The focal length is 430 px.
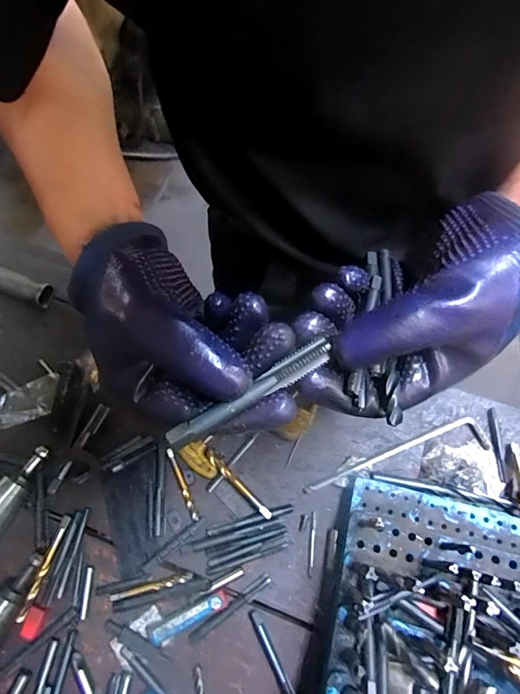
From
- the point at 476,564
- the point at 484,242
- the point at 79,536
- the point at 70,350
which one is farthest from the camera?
the point at 70,350

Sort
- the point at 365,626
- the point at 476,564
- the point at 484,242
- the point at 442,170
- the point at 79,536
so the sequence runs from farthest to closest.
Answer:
the point at 79,536
the point at 476,564
the point at 365,626
the point at 442,170
the point at 484,242

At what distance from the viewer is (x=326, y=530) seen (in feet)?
1.230

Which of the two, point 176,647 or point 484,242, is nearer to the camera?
point 484,242

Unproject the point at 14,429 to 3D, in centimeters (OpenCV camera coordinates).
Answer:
(-23.8, 7.9, 41.2)

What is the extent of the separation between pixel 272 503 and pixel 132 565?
131 mm

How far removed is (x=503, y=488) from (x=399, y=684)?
0.593 ft

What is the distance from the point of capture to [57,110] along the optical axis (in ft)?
0.915

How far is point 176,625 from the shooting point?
1.120 ft

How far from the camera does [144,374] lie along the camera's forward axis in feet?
0.766

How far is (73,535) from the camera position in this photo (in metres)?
0.375

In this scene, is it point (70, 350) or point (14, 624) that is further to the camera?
point (70, 350)

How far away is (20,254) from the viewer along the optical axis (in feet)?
1.649

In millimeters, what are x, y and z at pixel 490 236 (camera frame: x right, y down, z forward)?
(112, -54, 208)

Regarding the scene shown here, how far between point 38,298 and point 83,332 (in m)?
0.062

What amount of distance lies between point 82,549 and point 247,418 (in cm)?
25.7

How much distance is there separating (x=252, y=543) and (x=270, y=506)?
0.035 metres

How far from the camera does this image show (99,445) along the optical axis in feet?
1.360

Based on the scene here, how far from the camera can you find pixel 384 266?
270mm

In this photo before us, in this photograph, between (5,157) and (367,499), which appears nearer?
(367,499)

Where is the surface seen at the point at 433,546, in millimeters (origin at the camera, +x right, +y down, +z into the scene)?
(139, 160, 341)

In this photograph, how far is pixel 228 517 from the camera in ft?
1.257

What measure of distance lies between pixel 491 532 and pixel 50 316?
477 mm
